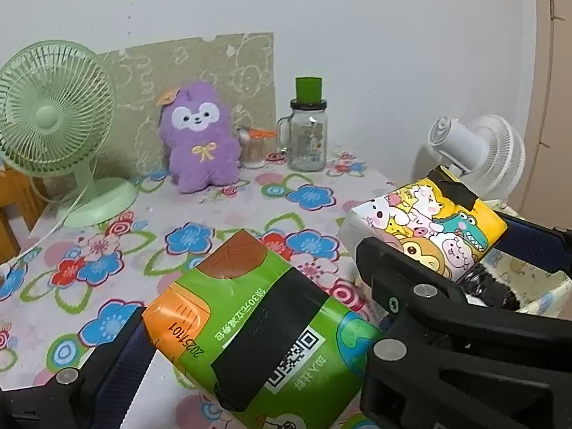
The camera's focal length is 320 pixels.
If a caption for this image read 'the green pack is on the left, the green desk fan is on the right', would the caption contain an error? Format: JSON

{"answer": "yes"}

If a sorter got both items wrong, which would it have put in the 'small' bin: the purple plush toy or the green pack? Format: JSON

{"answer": "the purple plush toy"}

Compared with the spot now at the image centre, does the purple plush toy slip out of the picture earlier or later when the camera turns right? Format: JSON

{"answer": "earlier"}

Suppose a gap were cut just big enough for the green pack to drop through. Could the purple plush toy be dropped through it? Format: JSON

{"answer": "no"}

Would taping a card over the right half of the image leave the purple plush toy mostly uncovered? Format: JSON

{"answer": "yes"}

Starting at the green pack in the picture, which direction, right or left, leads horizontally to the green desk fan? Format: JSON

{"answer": "left"}

